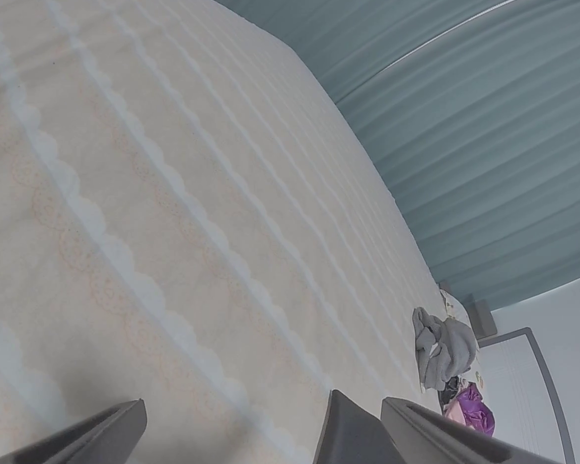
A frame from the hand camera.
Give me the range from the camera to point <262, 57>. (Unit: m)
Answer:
0.60 m
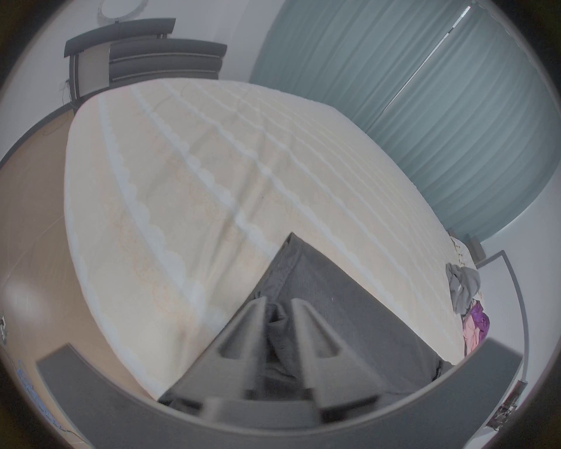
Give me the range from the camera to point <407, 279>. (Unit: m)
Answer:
0.22 m
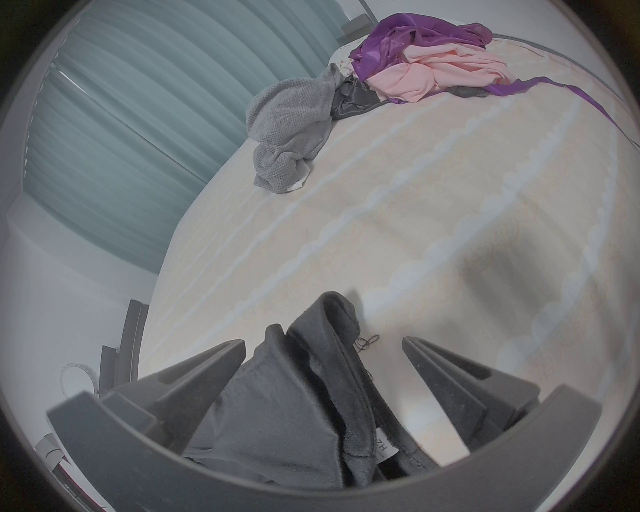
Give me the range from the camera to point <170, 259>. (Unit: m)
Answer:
0.69 m
